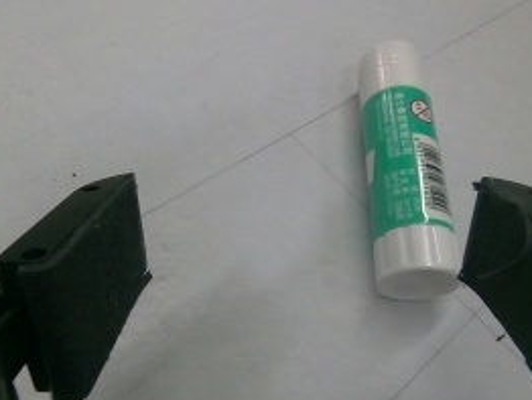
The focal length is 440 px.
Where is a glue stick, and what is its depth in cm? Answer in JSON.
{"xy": [415, 248], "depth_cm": 12.5}
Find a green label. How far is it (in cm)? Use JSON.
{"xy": [409, 200], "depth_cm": 13.3}
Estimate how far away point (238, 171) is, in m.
0.159
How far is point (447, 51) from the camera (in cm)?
20.8
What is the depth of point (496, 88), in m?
0.200
